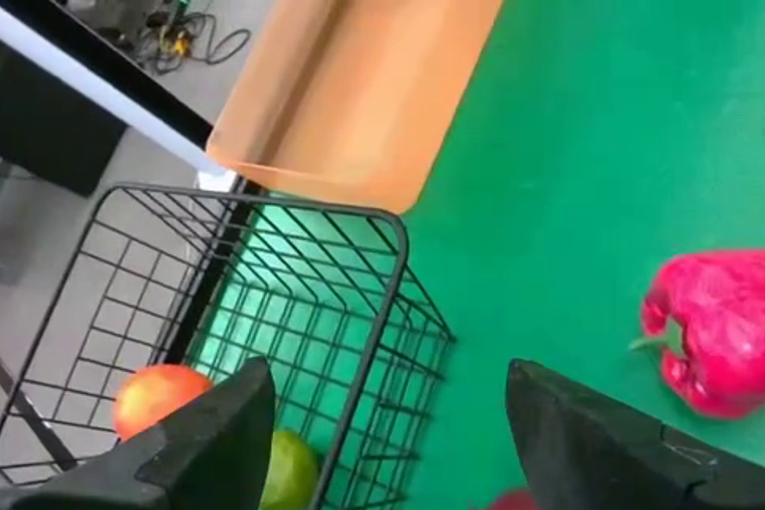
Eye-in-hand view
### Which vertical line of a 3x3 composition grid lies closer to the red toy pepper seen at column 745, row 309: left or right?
right

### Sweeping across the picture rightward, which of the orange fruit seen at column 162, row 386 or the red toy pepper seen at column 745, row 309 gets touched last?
the red toy pepper

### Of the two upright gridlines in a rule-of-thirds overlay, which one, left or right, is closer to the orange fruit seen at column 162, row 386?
left

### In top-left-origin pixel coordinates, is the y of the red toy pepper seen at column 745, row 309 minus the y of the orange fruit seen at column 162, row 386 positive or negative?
negative

